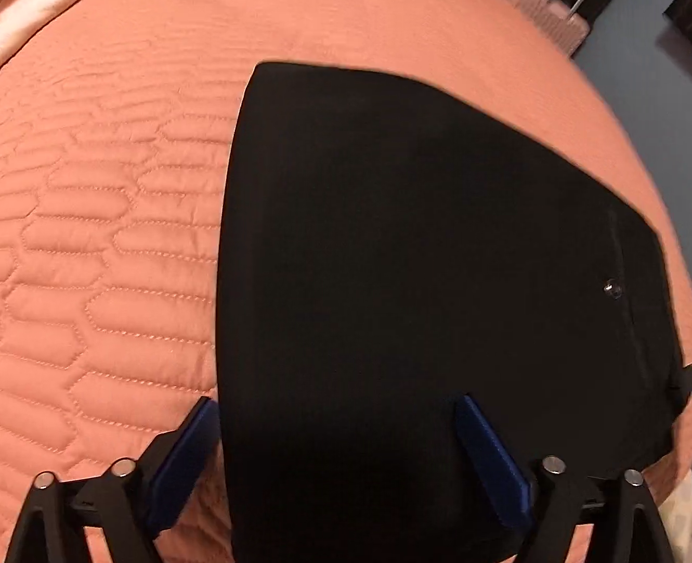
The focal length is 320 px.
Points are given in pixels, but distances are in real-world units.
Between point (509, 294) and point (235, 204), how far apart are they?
0.127 metres

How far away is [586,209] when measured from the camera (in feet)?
0.624

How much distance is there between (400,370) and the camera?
11.1 centimetres

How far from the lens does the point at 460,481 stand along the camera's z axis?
0.326 ft

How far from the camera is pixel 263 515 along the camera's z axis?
0.268 feet

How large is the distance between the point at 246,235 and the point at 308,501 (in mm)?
97

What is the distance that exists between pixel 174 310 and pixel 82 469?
74mm

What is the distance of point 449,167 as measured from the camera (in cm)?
15.8

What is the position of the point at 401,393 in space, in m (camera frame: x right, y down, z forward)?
(0.020, 0.039, 0.108)

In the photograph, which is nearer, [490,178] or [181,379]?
[181,379]

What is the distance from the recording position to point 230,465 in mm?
86

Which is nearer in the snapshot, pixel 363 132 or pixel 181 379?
pixel 181 379

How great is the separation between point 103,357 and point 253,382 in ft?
0.203

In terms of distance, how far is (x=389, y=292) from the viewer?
0.121 meters

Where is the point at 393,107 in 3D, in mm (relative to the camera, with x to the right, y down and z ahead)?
(28, -102, 167)

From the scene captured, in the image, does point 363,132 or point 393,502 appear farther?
point 363,132

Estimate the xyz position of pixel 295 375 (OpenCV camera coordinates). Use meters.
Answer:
(-0.017, 0.031, 0.102)

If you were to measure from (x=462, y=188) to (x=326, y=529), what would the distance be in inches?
6.39

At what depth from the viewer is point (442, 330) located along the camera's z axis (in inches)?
4.76

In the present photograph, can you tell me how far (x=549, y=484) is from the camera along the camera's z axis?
58 mm

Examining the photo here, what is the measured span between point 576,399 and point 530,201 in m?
0.116
